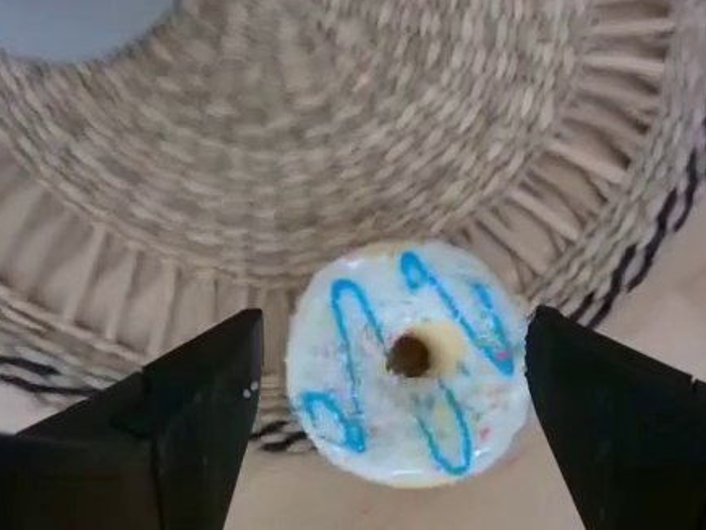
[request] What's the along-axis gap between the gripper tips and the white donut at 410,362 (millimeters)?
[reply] ~53 mm
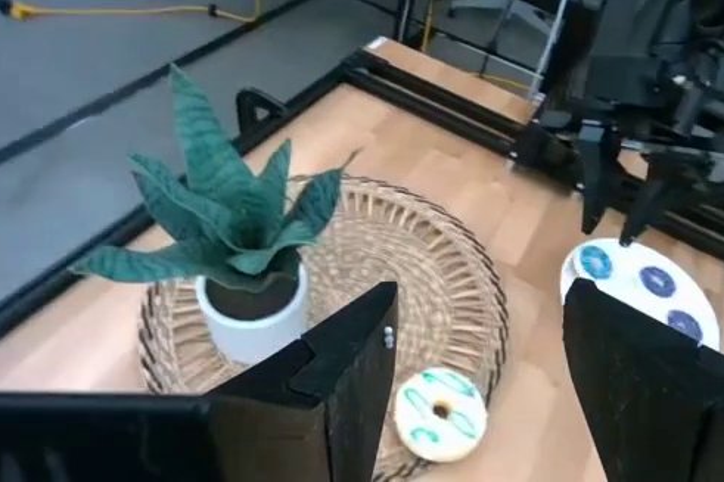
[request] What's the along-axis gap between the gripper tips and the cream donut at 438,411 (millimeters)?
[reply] ~253 mm
